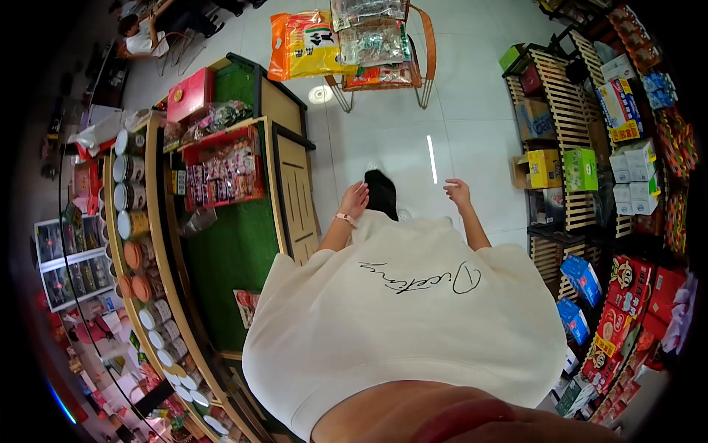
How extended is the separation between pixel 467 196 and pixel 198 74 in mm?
1471

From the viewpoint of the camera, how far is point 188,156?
0.804 meters

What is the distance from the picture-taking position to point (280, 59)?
2.571 ft

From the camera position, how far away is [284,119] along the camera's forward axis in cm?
109.2

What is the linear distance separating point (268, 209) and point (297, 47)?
0.753 m

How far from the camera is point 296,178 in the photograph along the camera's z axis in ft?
3.909

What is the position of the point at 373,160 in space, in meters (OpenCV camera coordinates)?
(0.087, -0.387, 1.373)

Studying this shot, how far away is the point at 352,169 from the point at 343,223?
89.2 centimetres

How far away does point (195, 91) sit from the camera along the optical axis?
0.853 m

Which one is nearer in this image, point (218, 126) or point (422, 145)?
point (218, 126)

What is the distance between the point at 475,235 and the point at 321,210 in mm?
1149

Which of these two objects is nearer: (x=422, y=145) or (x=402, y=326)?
(x=402, y=326)

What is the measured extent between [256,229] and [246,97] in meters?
0.688

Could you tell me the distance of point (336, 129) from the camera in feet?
4.709

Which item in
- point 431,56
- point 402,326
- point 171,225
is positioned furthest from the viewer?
point 171,225

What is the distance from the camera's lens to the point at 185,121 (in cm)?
85.6

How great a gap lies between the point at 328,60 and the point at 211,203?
2.677 ft

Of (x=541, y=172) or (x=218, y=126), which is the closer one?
(x=218, y=126)

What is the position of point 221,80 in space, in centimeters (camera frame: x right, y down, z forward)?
(-80.9, -83.1, 94.4)

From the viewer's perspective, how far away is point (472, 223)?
0.518m

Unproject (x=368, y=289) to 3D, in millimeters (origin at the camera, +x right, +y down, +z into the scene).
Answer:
(12, 82, 268)

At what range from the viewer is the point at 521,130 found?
1137mm

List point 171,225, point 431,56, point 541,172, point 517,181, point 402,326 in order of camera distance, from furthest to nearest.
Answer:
point 517,181 → point 541,172 → point 171,225 → point 431,56 → point 402,326
